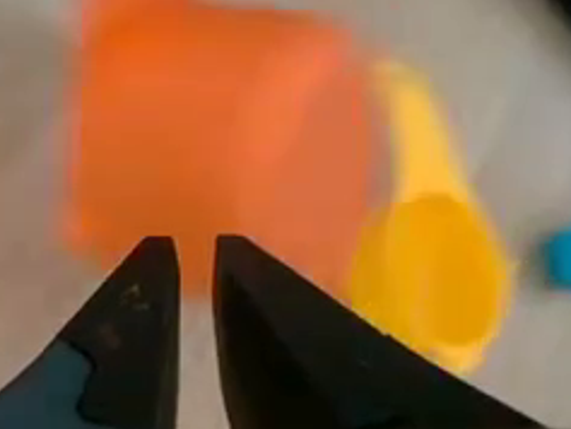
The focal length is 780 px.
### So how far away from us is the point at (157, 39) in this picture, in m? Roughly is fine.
Around 0.18 m.

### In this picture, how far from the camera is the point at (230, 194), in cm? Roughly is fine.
Around 17 cm.

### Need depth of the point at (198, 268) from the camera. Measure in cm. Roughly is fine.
Around 18 cm.

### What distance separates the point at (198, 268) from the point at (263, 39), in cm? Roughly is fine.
Around 5 cm.

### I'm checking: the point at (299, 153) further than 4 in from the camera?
Yes.

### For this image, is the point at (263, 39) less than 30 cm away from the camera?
Yes.

